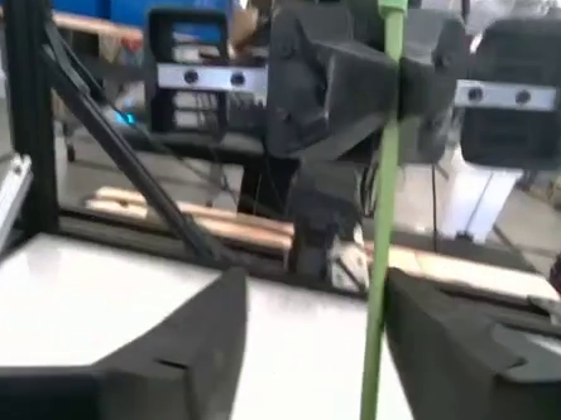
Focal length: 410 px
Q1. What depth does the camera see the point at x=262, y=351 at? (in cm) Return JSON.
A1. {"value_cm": 42.2}

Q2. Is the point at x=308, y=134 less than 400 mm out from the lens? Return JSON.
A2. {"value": true}

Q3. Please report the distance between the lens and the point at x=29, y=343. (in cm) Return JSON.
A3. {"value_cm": 37.5}

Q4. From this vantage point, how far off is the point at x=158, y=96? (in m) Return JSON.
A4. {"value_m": 0.177}

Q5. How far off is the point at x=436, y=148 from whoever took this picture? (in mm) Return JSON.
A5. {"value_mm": 161}

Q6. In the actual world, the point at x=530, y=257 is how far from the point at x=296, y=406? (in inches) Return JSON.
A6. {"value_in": 118.1}

